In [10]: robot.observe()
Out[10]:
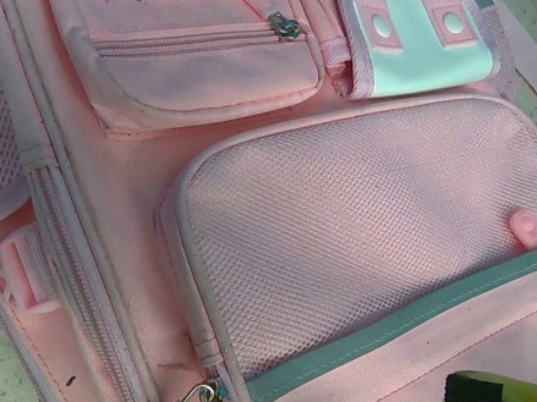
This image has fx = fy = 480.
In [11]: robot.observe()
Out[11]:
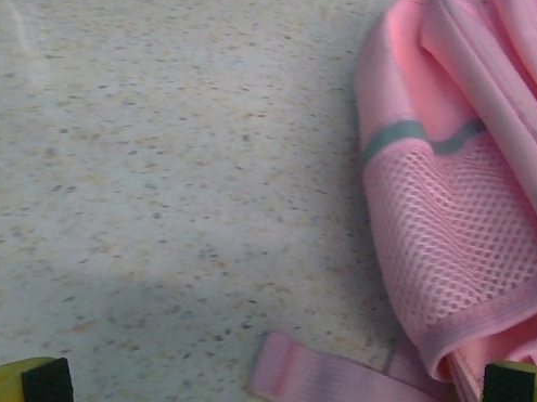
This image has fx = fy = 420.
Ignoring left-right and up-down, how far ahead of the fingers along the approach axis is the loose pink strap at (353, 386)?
2.2 in
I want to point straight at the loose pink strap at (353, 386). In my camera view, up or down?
down
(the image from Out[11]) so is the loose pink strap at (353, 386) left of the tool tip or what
no
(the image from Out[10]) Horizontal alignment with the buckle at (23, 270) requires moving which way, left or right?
left
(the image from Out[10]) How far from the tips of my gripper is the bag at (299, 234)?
4.1 in
